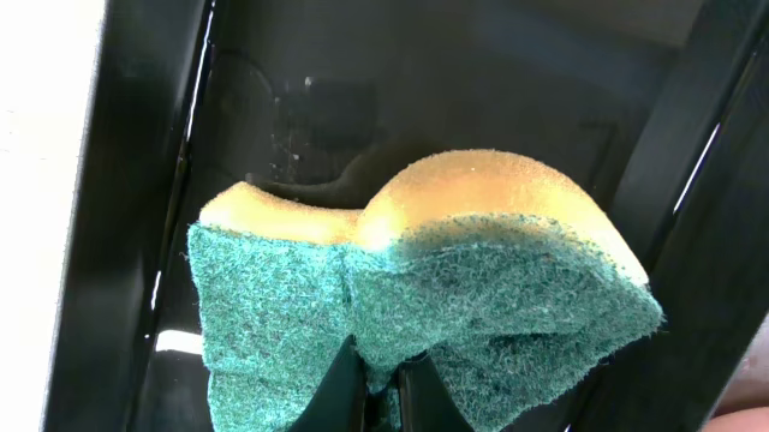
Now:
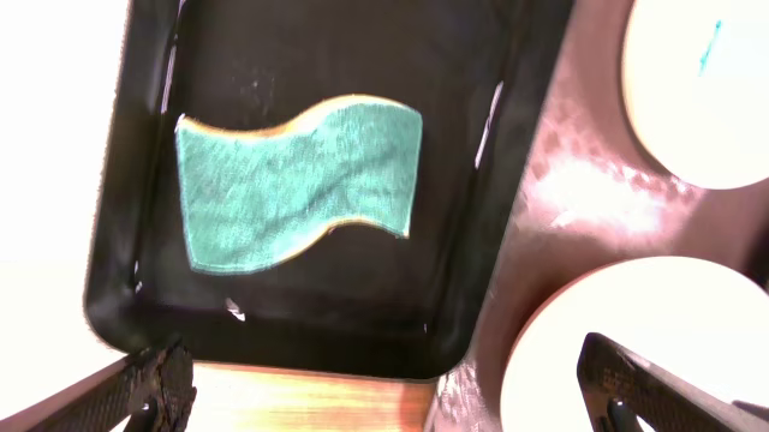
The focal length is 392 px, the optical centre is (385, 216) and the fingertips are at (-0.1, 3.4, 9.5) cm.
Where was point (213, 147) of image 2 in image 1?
[252, 260]
